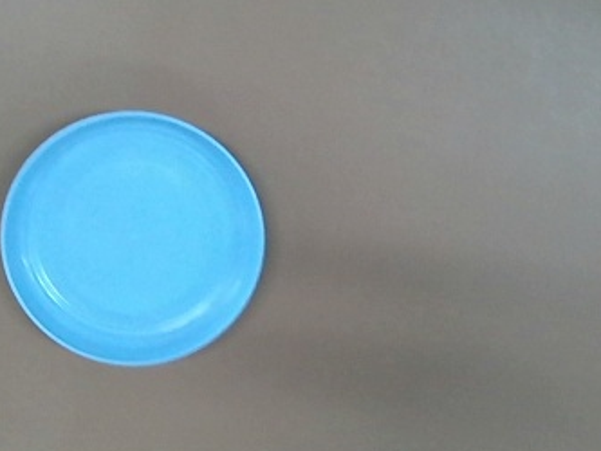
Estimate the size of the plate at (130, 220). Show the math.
True size ≈ 19.9 cm
Edge pixels: (0, 238), (264, 238)
Size in the image = 264 - 0 = 264 px
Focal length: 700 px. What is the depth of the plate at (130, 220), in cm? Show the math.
Depth = focal length × true size / size in the image = 700 × 19.9 / 264 = 52.8 cm
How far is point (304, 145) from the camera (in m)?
0.544
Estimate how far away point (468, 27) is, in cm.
53.3
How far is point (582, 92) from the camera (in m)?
0.549
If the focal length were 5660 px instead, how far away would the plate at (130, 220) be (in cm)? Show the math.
Depth = focal length × true size / size in the image = 5660 × 19.9 / 264 = 426.6 cm
